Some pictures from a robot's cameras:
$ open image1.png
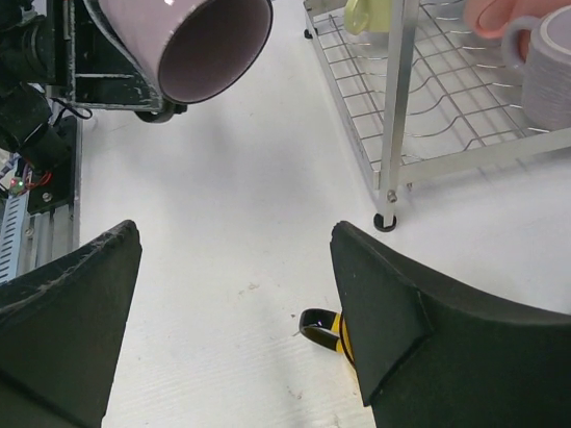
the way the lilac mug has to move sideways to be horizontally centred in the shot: left.
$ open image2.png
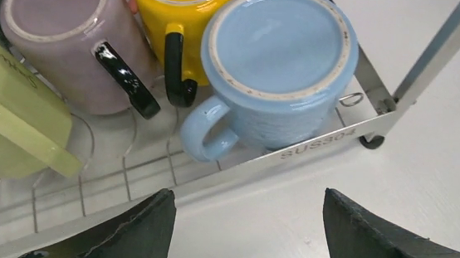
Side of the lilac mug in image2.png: left.
